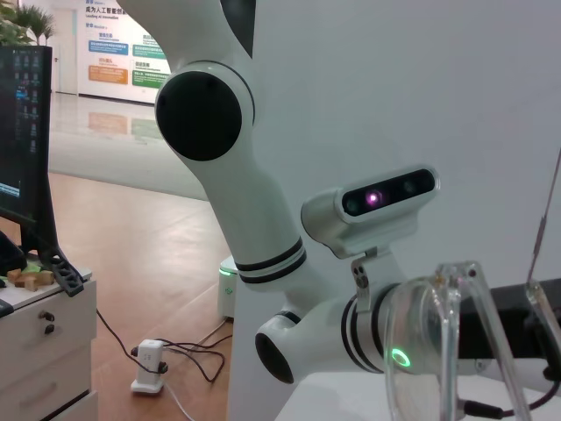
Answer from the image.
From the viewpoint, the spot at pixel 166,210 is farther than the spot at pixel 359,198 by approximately 330 cm.
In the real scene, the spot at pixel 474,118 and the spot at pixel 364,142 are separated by 13 cm, point to point.
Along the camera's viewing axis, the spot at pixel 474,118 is 61 cm out.
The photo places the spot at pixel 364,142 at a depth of 67 cm.
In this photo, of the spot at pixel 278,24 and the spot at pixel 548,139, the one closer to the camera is the spot at pixel 548,139.
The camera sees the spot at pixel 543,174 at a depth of 60 cm.
